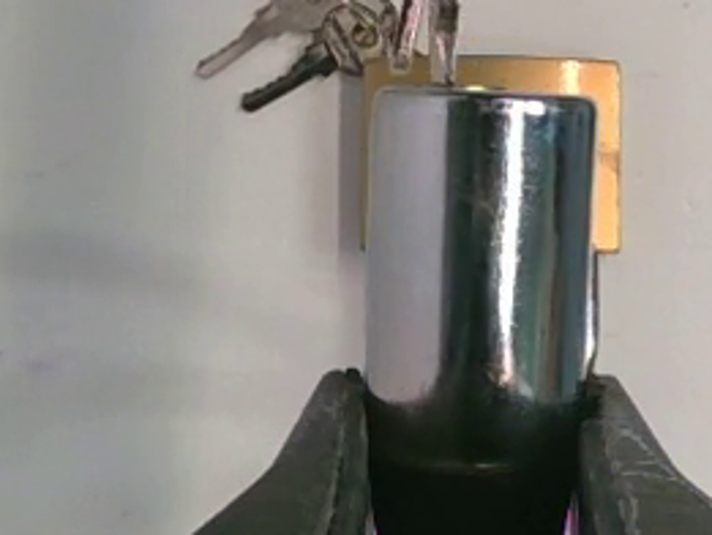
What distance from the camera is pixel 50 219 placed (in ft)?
1.066

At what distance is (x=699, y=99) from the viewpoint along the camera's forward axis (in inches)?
12.21

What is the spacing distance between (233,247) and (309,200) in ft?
0.078

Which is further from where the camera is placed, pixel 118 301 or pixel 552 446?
pixel 118 301

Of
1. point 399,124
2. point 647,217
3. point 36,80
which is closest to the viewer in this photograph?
point 399,124

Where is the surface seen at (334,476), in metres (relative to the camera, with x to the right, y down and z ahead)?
(-0.002, 0.019, 0.108)

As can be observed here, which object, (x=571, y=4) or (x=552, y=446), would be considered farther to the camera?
(x=571, y=4)

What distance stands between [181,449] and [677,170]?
5.94 inches

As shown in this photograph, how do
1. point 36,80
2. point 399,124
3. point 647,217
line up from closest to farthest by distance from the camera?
point 399,124 < point 647,217 < point 36,80

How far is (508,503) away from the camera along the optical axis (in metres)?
0.123

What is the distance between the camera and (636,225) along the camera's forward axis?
308 mm

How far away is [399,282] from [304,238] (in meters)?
0.195

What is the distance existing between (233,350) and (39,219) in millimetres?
63

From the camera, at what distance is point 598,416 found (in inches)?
4.82

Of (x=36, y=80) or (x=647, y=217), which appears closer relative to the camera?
(x=647, y=217)

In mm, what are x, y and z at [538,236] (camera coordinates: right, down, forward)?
(19, -3, 119)

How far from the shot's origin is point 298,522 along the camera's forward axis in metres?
0.097

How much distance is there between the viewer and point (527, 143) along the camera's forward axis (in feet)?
0.386

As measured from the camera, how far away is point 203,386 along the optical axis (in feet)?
1.036

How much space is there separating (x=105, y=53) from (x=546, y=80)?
0.397ft

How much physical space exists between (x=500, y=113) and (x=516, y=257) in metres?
0.015

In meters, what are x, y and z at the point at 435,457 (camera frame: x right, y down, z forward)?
(0.009, 0.020, 0.123)

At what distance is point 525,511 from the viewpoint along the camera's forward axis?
123 millimetres
